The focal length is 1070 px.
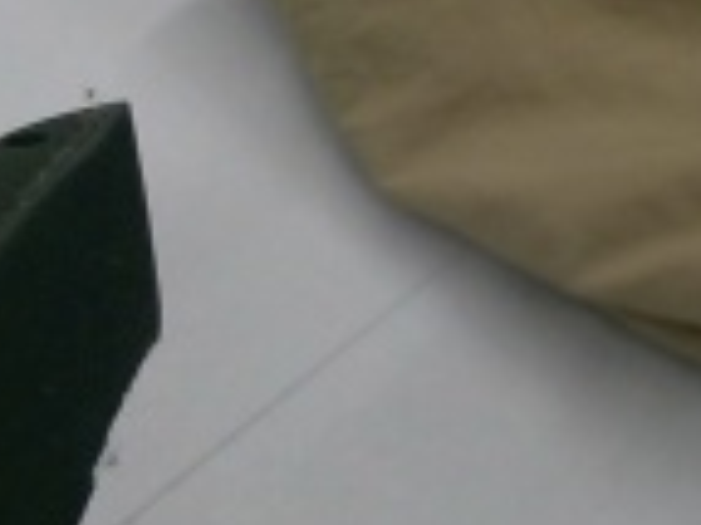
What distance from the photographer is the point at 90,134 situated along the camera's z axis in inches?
3.87

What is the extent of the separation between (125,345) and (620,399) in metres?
0.131

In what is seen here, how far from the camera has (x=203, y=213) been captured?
0.240 m

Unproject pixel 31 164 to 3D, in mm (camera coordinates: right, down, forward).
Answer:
(-26, -8, 93)

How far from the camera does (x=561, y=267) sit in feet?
0.686

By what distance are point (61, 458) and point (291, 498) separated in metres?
0.116

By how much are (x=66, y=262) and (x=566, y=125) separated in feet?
0.488

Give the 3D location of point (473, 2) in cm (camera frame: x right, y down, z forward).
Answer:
(2.7, -5.6, 22.8)

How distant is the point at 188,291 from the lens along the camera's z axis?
22.9cm

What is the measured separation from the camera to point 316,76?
233 millimetres

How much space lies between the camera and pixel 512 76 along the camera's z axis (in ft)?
0.739

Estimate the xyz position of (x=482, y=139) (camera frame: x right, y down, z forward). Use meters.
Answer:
(0.028, -0.026, 0.223)

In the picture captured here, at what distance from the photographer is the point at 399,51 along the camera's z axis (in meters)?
0.228

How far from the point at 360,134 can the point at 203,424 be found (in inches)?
2.69

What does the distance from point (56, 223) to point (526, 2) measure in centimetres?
16.0

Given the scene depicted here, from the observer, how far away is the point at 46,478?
8.8 centimetres

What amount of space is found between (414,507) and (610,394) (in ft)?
0.150

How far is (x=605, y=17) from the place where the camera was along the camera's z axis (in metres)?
0.229
